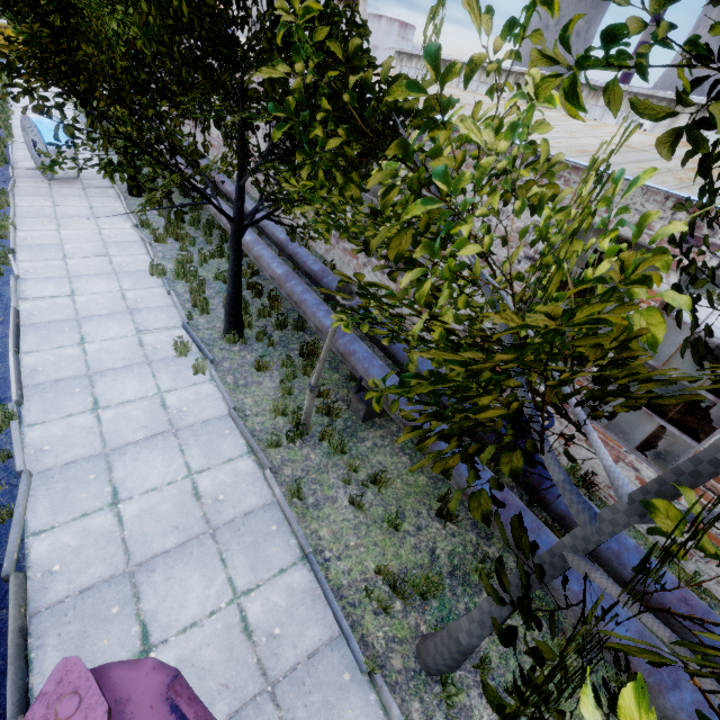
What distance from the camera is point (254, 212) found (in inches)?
289

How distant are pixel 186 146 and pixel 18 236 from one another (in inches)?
299

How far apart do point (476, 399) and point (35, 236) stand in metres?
13.6

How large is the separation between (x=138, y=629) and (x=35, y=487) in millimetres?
2614

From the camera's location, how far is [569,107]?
117 cm

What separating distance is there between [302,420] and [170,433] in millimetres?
2256

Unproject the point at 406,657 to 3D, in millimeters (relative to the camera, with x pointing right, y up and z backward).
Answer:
(577, -3678, -4449)

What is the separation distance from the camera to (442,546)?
564cm

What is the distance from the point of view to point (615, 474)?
2330mm

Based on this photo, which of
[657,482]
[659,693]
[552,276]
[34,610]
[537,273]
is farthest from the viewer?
[537,273]

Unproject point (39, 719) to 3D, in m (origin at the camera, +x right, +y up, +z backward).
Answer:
(-1.30, -1.46, -1.46)

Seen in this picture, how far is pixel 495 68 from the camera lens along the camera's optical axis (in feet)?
5.16

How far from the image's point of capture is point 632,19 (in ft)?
3.93

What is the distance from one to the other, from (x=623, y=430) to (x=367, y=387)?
21.7 feet

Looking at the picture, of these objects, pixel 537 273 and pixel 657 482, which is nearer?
pixel 657 482

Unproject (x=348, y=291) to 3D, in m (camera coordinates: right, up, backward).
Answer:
(-0.15, 0.89, -4.70)

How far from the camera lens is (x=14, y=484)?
5.09 metres

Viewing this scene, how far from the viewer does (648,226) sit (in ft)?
18.2

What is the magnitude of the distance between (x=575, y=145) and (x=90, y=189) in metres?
16.1

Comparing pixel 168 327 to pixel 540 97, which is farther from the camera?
pixel 168 327

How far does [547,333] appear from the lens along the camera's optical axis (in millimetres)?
1262

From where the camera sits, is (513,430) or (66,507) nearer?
(513,430)

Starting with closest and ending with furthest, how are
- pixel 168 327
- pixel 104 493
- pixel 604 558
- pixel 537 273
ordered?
1. pixel 604 558
2. pixel 104 493
3. pixel 537 273
4. pixel 168 327
